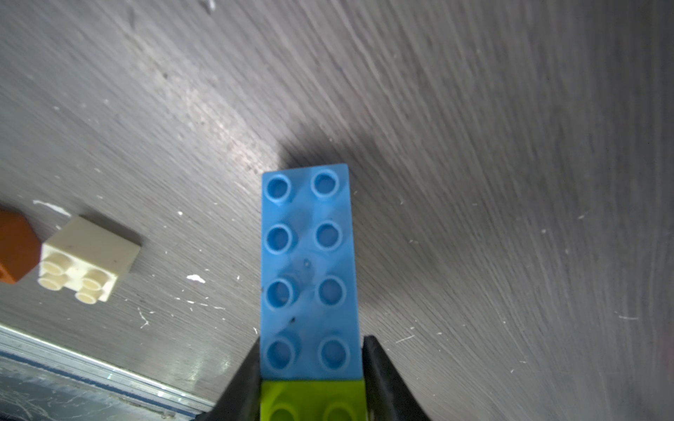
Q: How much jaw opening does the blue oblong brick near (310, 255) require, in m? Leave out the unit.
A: 0.028
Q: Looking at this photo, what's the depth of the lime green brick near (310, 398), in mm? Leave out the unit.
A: 64
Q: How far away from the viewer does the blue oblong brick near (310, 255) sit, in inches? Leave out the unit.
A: 2.8
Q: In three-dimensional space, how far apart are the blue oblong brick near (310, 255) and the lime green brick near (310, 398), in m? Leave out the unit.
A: 0.036
